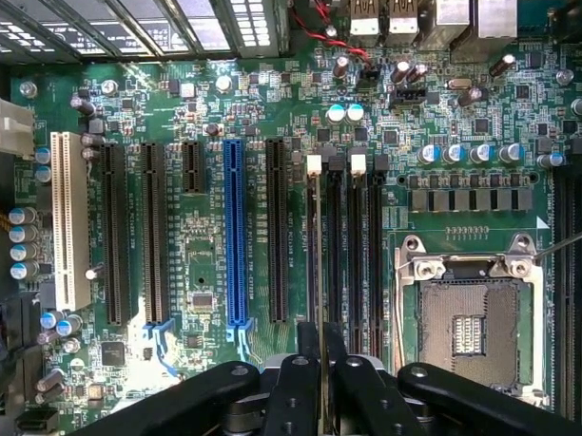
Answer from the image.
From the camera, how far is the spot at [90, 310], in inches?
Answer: It's roughly 7.6 in from the lens.
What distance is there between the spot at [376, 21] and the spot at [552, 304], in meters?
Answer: Roughly 0.165 m in a straight line.
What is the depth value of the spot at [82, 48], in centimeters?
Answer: About 17.6 cm from the camera.
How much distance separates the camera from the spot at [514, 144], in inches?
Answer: 7.0 in from the camera.
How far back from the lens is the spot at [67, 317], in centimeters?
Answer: It's about 18.9 cm away.
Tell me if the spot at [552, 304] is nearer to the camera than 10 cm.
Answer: No.
